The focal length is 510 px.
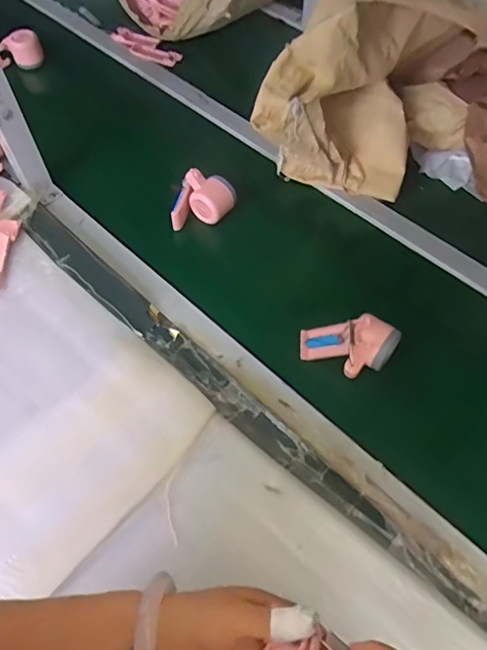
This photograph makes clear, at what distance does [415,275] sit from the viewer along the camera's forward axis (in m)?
0.99

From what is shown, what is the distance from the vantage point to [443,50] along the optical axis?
0.89 metres

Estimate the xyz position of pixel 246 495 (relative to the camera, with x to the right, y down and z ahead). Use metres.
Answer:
(0.003, 0.193, 0.575)

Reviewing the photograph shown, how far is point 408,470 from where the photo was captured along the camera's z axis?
1.03m

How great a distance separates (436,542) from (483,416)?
51.8cm

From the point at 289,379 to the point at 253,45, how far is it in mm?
761

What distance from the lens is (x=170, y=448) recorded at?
1.970ft

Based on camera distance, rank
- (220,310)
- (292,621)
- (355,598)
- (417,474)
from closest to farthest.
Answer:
(292,621), (355,598), (220,310), (417,474)

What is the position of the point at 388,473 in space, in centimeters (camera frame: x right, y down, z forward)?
(16.9, 17.3, 59.5)

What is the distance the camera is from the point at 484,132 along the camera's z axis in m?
0.72

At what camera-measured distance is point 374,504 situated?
1.859 feet

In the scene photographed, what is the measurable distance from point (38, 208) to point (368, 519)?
67.5 cm

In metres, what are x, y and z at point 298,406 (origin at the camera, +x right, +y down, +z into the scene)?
(0.069, 0.103, 0.642)

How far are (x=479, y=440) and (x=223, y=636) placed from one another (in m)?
0.79

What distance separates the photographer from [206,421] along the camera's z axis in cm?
62.1

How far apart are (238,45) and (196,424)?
0.93 meters

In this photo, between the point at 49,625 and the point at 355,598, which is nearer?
the point at 49,625

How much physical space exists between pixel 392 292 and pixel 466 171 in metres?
0.26

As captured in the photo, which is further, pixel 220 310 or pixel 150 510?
pixel 220 310

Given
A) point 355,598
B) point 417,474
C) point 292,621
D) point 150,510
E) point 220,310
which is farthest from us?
point 417,474

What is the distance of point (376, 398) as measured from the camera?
1.04 metres

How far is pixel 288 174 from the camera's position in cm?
85.2

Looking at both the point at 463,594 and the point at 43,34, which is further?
the point at 43,34
